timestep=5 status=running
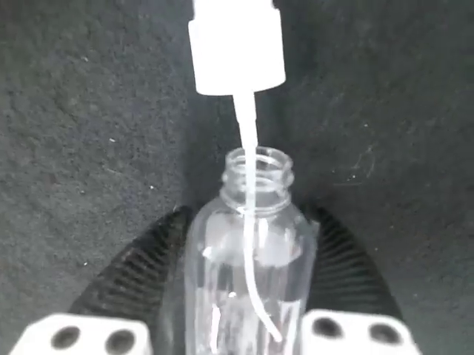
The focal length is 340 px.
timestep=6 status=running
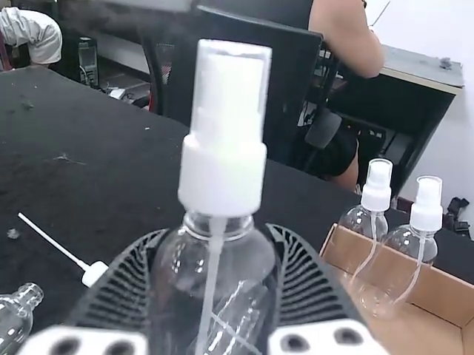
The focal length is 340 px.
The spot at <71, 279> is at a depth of 33.6 cm.
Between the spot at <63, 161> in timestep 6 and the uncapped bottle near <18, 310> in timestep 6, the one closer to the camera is the uncapped bottle near <18, 310> in timestep 6.
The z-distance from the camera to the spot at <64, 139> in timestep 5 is 11.8 cm.
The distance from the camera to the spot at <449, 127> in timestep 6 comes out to 157.4 cm.
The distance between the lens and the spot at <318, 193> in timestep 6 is 50.8 cm.
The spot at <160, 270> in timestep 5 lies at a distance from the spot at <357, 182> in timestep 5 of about 7.2 cm.
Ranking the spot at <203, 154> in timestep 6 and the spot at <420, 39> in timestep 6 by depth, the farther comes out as the spot at <420, 39> in timestep 6.
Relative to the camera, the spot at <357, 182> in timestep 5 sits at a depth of 11.8 cm.
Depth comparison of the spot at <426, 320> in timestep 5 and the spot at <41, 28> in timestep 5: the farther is the spot at <426, 320> in timestep 5.
